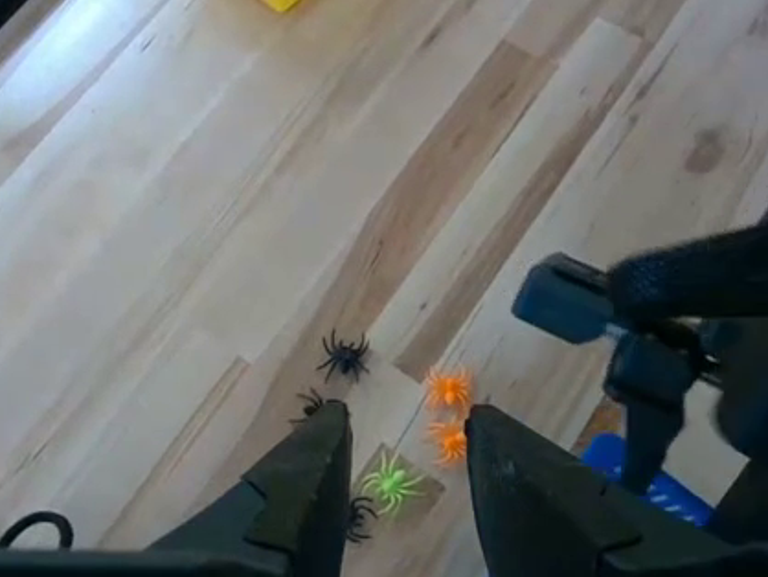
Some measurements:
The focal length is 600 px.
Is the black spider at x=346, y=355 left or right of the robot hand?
left
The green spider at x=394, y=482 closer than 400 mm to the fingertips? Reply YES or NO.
YES.
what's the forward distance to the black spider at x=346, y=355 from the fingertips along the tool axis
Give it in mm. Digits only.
230
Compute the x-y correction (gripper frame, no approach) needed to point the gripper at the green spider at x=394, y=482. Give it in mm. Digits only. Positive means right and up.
8, -135
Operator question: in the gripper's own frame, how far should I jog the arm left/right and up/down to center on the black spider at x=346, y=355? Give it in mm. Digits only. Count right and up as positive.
-19, -78
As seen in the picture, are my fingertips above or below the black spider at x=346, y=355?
Below.
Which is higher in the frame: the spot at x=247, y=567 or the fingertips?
The fingertips.
